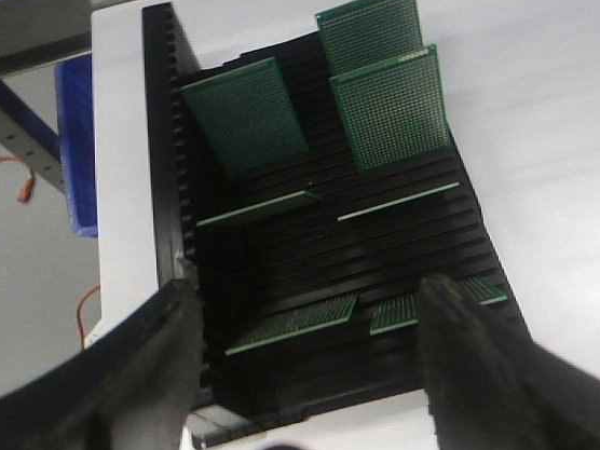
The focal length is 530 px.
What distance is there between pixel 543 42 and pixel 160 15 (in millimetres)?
279

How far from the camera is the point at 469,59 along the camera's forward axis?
1.303ft

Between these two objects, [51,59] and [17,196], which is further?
[17,196]

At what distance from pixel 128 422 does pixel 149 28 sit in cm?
30.3

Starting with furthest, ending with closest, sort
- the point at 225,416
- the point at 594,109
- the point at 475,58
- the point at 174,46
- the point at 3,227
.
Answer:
the point at 3,227 > the point at 475,58 > the point at 594,109 > the point at 174,46 > the point at 225,416

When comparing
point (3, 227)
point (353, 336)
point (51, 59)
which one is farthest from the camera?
point (3, 227)

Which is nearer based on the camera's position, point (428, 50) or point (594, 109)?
point (428, 50)

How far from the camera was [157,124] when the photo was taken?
11.98 inches

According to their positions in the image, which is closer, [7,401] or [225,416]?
[7,401]

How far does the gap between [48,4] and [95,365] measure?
48.0 cm

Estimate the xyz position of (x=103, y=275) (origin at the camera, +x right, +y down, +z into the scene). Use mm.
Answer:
(-138, 35, 376)

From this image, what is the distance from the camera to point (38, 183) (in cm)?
133.3

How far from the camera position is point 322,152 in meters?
0.355

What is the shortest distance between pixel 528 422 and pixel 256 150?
0.971ft

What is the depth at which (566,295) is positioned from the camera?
0.324 metres

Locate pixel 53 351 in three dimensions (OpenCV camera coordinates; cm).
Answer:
(-53.0, 27.0, 116.8)

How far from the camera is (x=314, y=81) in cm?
37.6

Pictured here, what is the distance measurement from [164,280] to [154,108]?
106 millimetres

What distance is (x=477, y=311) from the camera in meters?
0.099

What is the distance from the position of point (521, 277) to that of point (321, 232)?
0.127 m

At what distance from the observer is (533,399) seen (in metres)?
0.073

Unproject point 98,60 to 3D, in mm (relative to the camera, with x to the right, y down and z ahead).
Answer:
(-174, -142, 451)

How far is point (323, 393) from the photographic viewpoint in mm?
301
